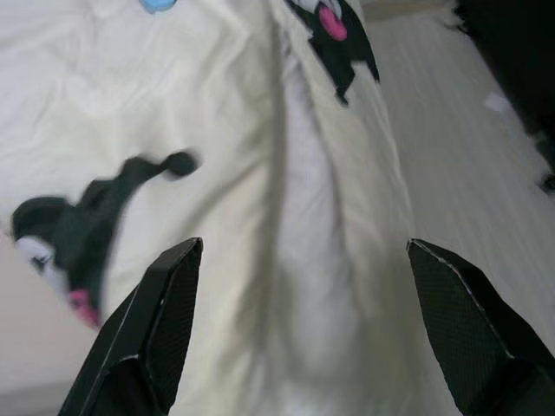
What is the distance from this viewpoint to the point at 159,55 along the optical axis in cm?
23.2

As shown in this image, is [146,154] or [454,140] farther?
[454,140]

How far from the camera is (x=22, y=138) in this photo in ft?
0.78

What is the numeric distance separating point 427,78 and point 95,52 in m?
0.85

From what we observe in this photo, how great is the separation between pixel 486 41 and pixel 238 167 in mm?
904

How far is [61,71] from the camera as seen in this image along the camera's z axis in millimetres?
249

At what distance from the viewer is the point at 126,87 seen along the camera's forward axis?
9.07 inches

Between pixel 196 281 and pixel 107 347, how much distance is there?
4.1cm

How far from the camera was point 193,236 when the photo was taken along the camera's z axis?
0.18m

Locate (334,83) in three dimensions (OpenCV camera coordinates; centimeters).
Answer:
(4.9, -10.1, 29.8)

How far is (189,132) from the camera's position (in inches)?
7.92

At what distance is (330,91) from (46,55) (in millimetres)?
218

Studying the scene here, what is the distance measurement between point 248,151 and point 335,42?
19.1 centimetres

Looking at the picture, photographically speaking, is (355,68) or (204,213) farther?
(355,68)

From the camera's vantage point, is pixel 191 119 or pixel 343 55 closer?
pixel 191 119

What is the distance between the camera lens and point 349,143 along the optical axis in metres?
0.28

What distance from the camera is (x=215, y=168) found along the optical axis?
0.633ft

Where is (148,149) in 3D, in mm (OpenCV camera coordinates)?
(-76, -31, 205)

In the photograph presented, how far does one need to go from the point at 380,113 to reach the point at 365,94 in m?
0.02

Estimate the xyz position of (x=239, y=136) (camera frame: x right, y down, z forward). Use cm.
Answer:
(-2.2, -3.8, 20.3)

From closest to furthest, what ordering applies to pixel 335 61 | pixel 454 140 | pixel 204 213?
pixel 204 213
pixel 335 61
pixel 454 140

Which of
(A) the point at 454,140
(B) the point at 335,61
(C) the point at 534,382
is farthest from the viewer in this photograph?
(A) the point at 454,140

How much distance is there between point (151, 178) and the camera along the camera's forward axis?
0.645 feet
